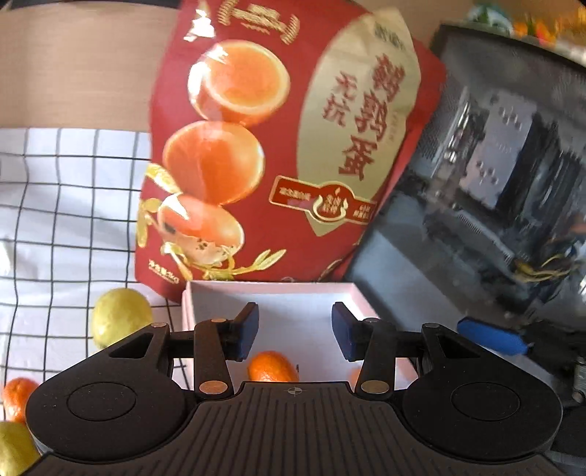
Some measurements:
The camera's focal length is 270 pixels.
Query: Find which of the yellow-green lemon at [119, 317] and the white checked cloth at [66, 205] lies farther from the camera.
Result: the white checked cloth
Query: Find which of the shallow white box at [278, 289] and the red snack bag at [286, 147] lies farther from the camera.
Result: the shallow white box
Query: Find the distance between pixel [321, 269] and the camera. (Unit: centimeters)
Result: approximately 30.3 cm
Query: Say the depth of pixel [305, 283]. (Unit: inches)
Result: approximately 11.6 in
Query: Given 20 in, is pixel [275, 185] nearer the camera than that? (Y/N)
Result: Y
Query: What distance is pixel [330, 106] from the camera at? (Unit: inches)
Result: approximately 8.3 in
